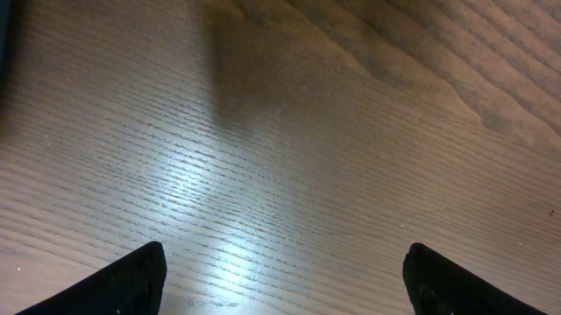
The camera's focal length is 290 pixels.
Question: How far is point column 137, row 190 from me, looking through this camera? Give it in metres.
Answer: 0.174

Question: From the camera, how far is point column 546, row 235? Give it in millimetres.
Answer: 219

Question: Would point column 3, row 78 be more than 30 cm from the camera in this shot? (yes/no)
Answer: No.

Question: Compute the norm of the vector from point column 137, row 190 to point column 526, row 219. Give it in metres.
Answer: 0.277

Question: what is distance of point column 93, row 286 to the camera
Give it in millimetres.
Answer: 65

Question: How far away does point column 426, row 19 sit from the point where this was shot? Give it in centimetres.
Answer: 16.0

